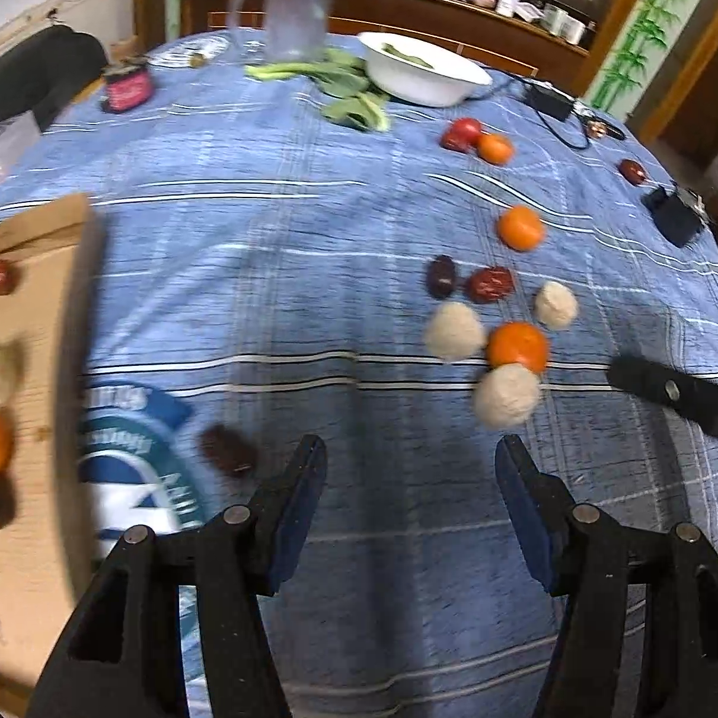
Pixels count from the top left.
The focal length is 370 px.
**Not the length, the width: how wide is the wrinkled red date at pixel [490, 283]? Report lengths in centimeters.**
It's about 2.1 cm across.

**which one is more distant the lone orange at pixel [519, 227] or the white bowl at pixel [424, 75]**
My answer is the white bowl.

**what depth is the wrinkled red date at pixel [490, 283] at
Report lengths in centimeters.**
I'd estimate 20.7 cm.

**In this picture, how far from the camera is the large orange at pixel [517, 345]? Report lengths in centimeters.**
About 17.9 cm from the camera.

